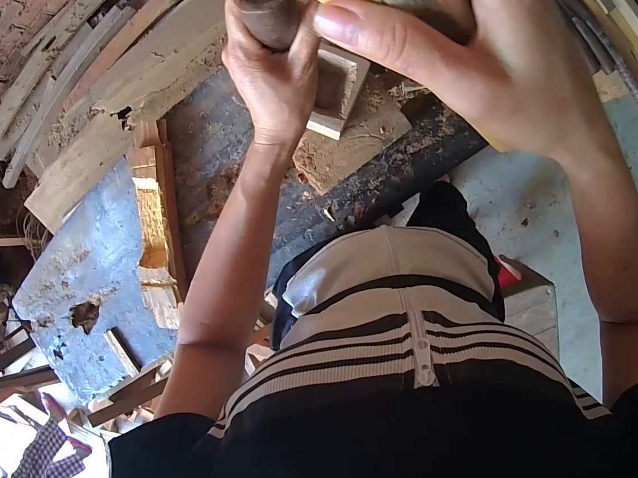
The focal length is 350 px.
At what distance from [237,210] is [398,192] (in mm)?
381

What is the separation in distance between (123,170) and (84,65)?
547 mm

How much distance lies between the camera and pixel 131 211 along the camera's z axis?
645 millimetres

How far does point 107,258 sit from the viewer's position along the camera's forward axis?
67.4 cm

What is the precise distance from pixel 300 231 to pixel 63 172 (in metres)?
0.846

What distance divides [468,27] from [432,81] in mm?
32

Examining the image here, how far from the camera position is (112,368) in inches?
29.23

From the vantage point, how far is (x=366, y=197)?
1.948 feet

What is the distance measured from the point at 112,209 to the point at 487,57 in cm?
74.4

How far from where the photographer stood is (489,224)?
48.45 inches

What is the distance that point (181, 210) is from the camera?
62.4 centimetres

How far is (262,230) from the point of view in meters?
0.304

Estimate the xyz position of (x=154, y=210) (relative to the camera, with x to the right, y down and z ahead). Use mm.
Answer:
(-322, -54, 624)

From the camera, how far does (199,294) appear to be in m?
0.300

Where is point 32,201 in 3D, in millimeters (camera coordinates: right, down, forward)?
(-974, -124, 876)

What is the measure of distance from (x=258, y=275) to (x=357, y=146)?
22.3cm

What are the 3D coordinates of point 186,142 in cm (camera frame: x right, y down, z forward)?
(-25.3, -18.2, 60.8)

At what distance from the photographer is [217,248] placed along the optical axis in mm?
296
